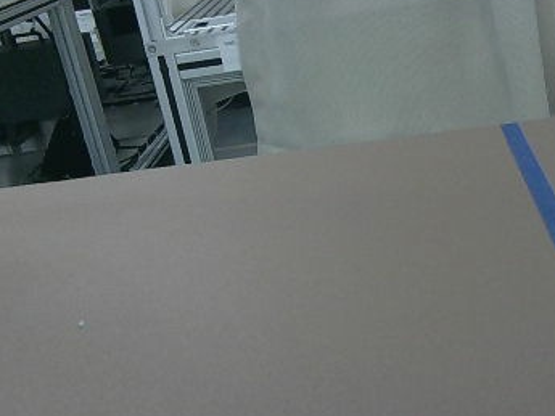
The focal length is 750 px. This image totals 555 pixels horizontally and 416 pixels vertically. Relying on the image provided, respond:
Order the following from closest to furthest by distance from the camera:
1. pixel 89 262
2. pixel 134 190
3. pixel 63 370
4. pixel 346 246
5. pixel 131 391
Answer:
pixel 131 391 → pixel 63 370 → pixel 346 246 → pixel 89 262 → pixel 134 190

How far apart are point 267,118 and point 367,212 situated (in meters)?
0.692

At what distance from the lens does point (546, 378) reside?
0.750 feet

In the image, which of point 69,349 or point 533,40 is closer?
point 69,349

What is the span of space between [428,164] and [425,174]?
12 mm

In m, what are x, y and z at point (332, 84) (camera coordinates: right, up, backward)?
(0.074, 0.168, -1.003)

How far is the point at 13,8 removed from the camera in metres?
1.907

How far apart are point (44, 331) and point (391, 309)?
0.472 ft

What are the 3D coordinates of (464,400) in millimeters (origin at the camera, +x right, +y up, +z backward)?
(57, -59, -228)

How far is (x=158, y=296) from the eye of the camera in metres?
0.327

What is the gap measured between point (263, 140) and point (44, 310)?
73.9 centimetres

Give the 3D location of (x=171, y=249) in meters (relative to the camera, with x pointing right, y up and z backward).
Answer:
(-0.050, -0.020, -0.364)

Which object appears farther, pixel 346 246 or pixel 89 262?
pixel 89 262

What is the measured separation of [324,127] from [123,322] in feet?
2.445

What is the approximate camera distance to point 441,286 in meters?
0.287

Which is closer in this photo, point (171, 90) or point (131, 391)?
point (131, 391)

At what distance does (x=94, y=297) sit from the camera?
33.7cm

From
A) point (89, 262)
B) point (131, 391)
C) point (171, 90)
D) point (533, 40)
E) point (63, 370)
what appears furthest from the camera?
point (171, 90)

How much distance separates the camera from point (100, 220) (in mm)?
412

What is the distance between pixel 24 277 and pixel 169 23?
84.1cm

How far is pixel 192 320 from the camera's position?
30.4 cm

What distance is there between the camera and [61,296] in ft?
1.131

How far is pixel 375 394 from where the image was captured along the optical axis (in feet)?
0.789
